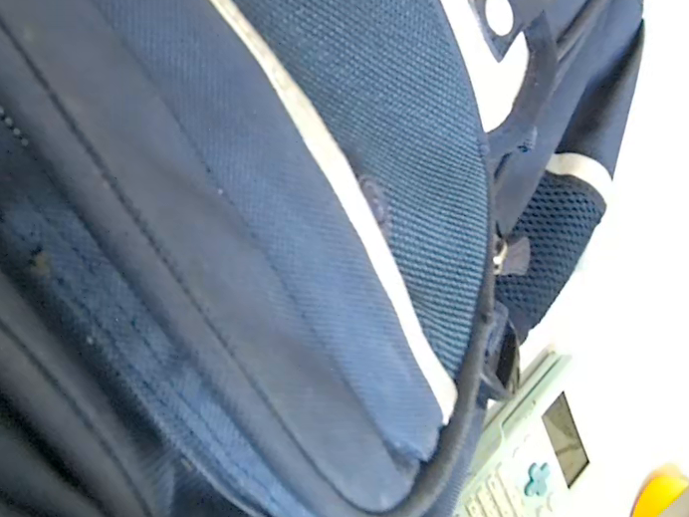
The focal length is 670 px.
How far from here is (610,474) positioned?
0.518 m

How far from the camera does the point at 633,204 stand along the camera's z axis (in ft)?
1.575

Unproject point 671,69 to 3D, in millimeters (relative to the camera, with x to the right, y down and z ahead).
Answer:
(187, -111, 480)

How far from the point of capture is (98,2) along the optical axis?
87 millimetres

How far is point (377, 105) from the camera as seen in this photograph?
13.9 centimetres

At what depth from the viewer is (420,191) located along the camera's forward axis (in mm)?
149

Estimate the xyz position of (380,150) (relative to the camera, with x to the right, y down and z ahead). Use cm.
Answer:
(0.6, -2.0, 14.1)

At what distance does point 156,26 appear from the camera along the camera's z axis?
9.6cm

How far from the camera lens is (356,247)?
129 millimetres

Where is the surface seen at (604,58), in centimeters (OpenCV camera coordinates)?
(10.4, -8.1, 32.7)

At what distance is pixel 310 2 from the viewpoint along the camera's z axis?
0.126m

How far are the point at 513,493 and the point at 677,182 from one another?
0.724 feet

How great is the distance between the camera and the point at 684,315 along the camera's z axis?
54.2 cm

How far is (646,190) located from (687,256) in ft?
0.226
